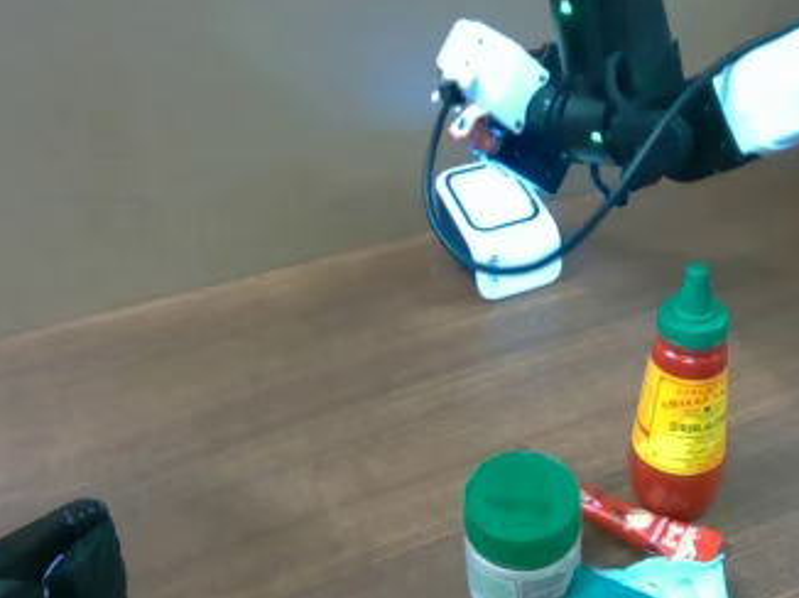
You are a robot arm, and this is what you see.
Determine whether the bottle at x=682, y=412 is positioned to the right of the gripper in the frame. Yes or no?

Yes.

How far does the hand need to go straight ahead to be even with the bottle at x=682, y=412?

31.3 cm.

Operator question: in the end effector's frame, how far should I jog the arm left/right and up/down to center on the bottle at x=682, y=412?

Right: 10.4 cm, then down: 21.6 cm.

